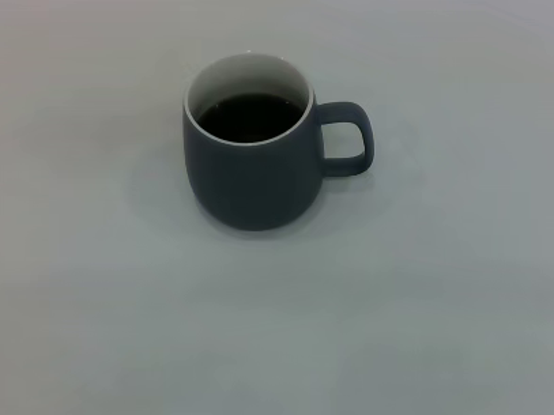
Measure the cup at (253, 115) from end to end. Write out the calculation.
Real size ≈ 11.3 cm
Opposite edges: (216, 62), (313, 202)
Size in pixels = √((313 - 216)² + (202 - 62)²) = 170 px
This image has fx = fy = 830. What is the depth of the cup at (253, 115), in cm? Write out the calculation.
Distance = focal length × real size / size in pixels = 830 × 11.3 / 170 = 55.2 cm
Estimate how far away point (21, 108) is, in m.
0.640
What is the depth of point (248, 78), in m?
0.562
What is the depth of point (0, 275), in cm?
56.5
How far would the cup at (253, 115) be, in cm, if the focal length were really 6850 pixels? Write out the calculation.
Distance = focal length × real size / size in pixels = 6850 × 11.3 / 170 = 455.3 cm
